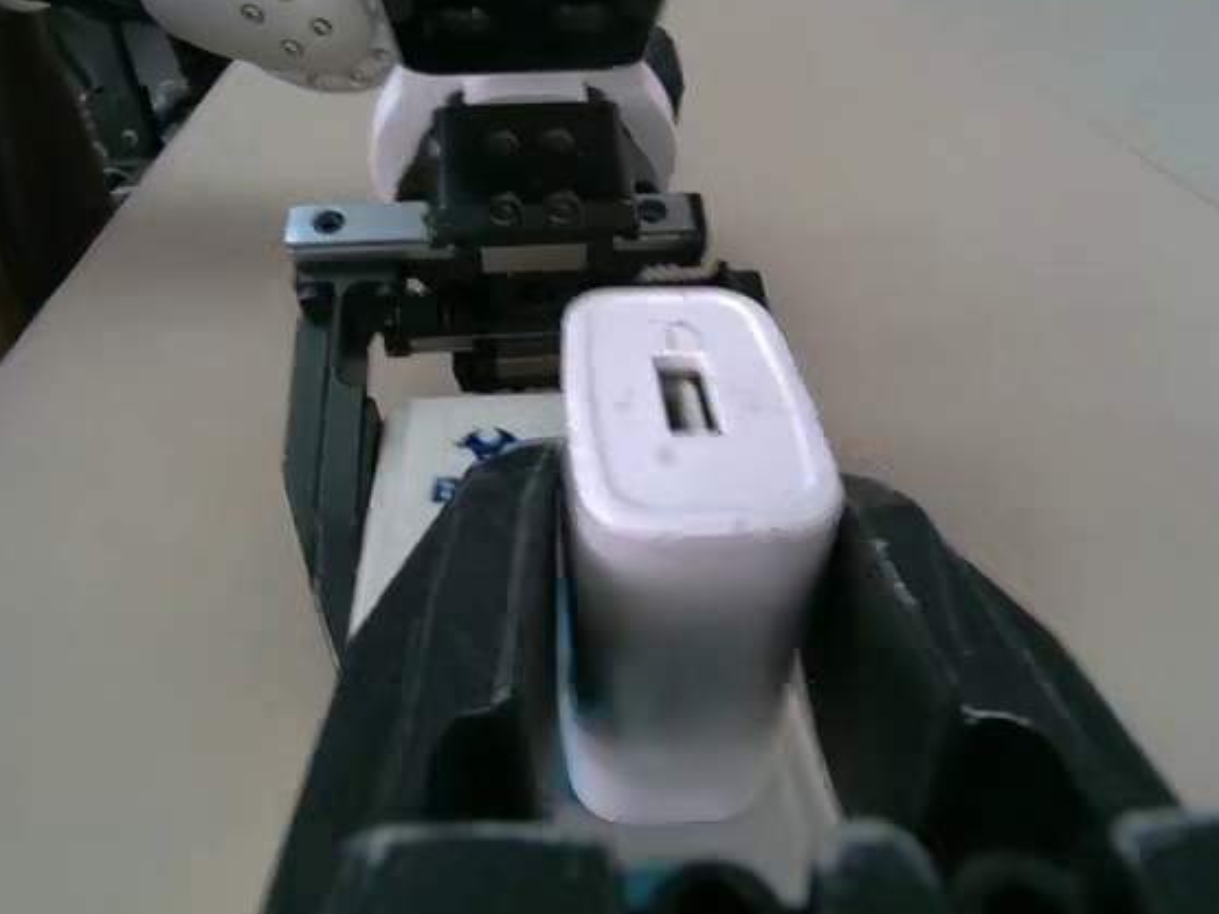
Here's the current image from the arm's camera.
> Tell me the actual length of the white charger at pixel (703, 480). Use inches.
approx. 2.4 inches
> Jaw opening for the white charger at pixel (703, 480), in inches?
approx. 0.9 inches
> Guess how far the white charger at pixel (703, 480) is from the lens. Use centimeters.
approx. 7.7 centimeters
